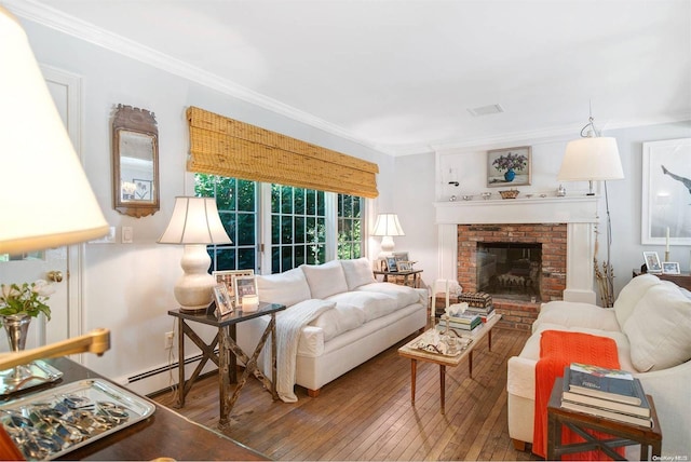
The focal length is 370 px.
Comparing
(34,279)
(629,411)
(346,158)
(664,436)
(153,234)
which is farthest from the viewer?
(346,158)

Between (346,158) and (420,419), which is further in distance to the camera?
(346,158)

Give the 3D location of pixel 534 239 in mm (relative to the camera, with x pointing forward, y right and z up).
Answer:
(4797, 2449, -105)

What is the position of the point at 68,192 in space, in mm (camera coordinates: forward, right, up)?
(387, -289, 40)

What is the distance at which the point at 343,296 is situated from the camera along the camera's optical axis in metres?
3.68

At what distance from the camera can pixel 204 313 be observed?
246cm

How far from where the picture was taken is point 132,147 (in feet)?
8.40

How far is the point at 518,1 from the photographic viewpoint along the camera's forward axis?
2.09 metres

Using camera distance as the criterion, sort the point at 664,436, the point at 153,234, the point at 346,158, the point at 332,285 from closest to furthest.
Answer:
the point at 664,436, the point at 153,234, the point at 332,285, the point at 346,158

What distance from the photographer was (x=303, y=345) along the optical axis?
265 cm

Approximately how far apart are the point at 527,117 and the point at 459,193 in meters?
1.44

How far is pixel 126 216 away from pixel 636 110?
16.2 feet

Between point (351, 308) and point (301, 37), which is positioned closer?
point (301, 37)

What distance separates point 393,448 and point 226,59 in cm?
284

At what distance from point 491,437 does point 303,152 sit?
304 centimetres

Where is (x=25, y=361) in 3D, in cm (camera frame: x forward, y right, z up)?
(40, -34, -14)

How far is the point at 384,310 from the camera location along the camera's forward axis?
3.59 metres

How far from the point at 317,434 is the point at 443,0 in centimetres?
259

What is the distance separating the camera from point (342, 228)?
5.04 metres

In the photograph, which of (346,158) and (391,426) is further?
(346,158)

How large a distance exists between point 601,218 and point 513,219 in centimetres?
98

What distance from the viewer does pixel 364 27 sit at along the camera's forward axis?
2355 millimetres

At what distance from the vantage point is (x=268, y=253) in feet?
12.4
